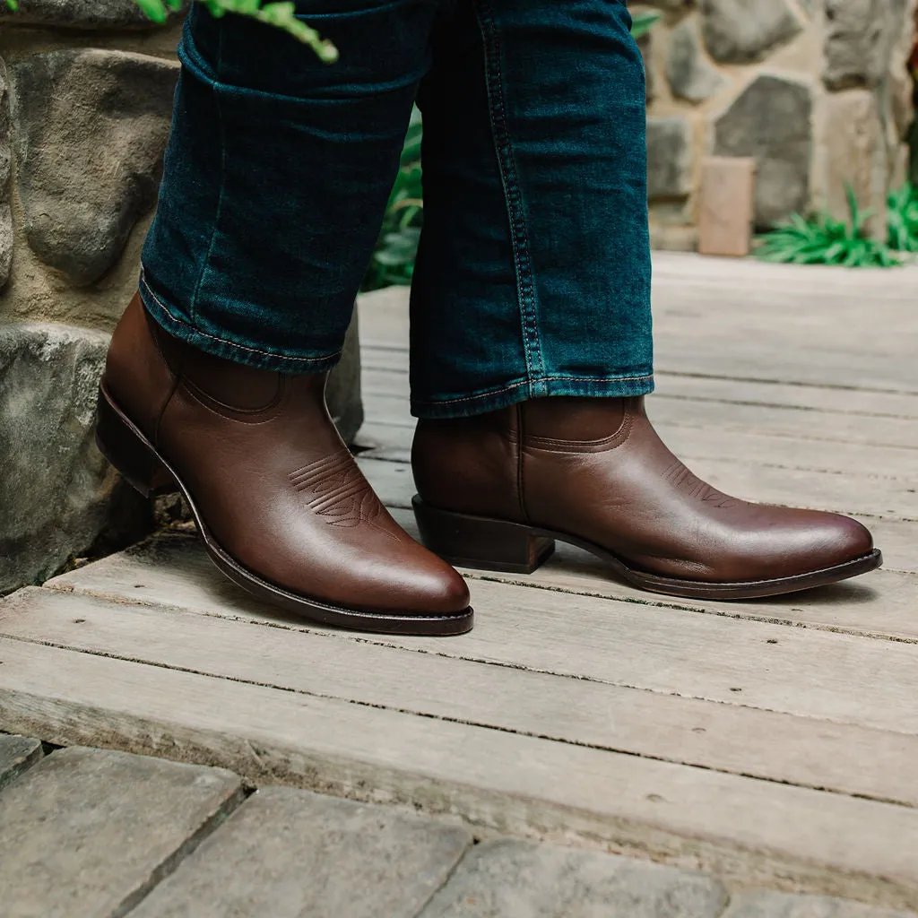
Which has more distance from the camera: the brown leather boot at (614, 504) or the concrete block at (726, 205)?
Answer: concrete block
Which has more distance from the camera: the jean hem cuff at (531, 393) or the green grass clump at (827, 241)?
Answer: green grass clump
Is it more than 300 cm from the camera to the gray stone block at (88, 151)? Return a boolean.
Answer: False
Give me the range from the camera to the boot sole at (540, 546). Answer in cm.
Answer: 122.2
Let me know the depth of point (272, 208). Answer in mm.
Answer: 1058
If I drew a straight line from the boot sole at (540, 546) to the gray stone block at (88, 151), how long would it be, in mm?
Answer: 379
